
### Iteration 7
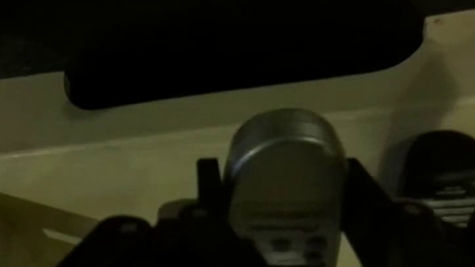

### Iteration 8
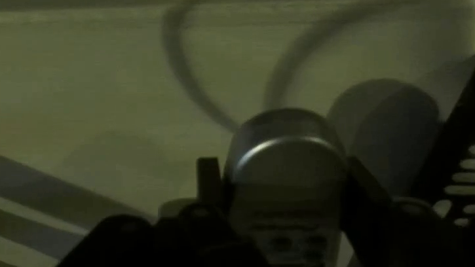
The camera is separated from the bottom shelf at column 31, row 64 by 196 mm.
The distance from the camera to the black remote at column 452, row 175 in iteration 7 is 279 mm.
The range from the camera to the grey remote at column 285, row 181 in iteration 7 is 160 mm.
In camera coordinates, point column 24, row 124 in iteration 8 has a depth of 218 mm.
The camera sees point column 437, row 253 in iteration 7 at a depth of 104 mm.
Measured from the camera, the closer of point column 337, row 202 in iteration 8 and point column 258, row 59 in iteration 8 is point column 337, row 202 in iteration 8.
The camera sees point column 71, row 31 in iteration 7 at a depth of 335 mm.
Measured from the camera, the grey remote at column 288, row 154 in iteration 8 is 156 mm away.
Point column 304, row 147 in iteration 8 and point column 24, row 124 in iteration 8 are 137 mm apart.
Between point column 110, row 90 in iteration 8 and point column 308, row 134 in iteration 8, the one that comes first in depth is point column 308, row 134 in iteration 8.
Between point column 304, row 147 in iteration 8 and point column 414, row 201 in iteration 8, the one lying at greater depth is point column 304, row 147 in iteration 8.
